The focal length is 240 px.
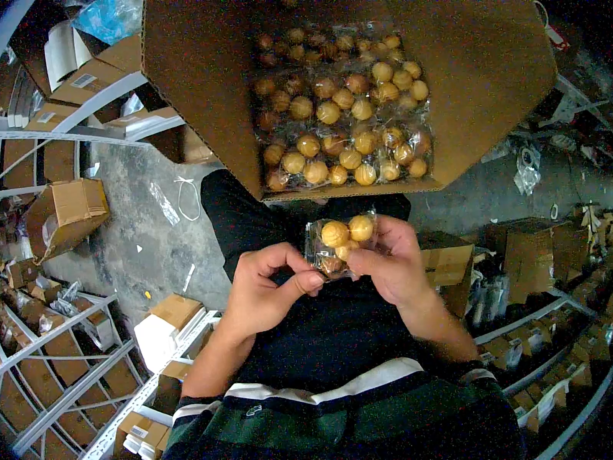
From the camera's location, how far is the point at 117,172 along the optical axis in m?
1.036

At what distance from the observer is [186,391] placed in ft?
0.908

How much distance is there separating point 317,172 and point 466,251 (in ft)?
2.683

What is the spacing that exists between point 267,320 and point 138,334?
0.981m

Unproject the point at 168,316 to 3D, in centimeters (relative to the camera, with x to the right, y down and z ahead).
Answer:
(-68.8, 43.9, 98.0)

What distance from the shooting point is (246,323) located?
22.5 centimetres

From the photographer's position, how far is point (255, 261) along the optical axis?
8.49 inches

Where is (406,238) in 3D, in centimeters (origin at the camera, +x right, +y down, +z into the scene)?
(10.6, 0.9, 23.5)

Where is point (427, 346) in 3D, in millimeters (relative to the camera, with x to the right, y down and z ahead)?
(173, 165, 272)

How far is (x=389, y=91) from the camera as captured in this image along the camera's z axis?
20.1cm

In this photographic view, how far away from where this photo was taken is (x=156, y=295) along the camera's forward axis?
114.1 centimetres

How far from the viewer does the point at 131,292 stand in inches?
44.92

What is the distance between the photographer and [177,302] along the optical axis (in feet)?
3.592

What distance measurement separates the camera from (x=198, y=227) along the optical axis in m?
1.067

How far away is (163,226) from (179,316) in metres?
0.471
